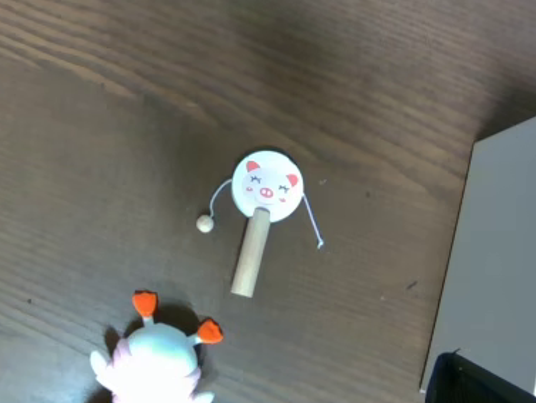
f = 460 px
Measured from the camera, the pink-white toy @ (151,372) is 268mm away.
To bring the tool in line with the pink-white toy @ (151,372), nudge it left.
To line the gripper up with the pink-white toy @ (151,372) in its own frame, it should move 29mm left and 128mm down.
